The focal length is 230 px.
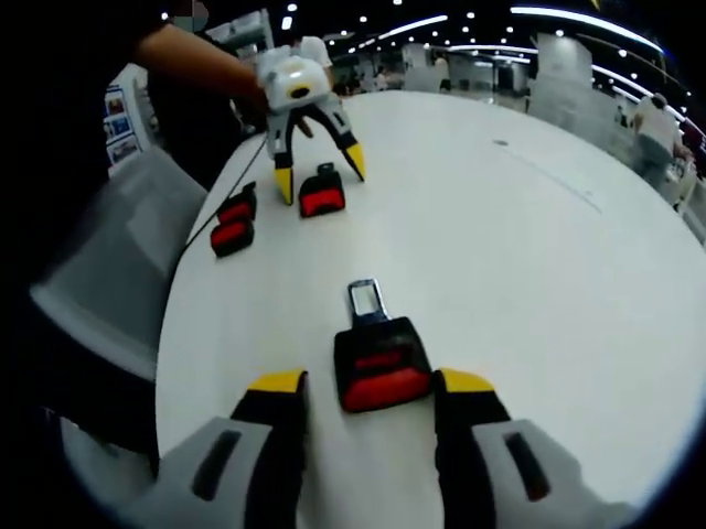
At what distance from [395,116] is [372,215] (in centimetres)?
55.8

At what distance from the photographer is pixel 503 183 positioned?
10.35 inches

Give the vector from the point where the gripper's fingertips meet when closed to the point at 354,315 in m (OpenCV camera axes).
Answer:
(-0.008, -0.031, 0.032)

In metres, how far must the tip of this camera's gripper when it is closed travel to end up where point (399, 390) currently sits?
0.027

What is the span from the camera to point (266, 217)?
0.282 metres

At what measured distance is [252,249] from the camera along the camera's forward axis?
242 millimetres

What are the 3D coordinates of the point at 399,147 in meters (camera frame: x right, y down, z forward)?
(0.072, -0.229, 0.384)

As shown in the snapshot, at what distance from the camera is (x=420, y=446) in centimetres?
10.0

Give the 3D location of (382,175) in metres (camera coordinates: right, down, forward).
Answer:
(0.030, -0.133, 0.307)

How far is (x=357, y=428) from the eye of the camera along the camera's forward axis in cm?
11.4

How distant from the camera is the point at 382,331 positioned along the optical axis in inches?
4.75

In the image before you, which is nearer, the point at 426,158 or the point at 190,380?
the point at 190,380

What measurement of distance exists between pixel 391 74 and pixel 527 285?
593.1cm

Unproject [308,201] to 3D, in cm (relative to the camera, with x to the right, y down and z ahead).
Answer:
(-5.6, -7.5, 23.9)

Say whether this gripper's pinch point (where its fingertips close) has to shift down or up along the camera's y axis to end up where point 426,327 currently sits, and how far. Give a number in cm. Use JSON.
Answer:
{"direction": "up", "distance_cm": 2.3}

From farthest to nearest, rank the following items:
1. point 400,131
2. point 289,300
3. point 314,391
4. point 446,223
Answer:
1. point 400,131
2. point 446,223
3. point 289,300
4. point 314,391

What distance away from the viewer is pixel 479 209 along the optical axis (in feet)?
0.751

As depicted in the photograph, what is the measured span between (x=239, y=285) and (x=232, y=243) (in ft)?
0.182

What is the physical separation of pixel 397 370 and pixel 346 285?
93 mm

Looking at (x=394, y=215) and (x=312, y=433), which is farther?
(x=394, y=215)

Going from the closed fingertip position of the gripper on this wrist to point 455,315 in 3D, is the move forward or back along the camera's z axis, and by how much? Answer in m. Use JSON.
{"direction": "forward", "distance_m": 0.028}

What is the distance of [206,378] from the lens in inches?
5.61

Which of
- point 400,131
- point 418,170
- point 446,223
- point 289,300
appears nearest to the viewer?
point 289,300

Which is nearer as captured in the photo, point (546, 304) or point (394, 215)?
point (546, 304)

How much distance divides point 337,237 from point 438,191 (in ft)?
0.457

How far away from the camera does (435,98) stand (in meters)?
0.863

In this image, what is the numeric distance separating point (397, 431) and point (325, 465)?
0.047 m
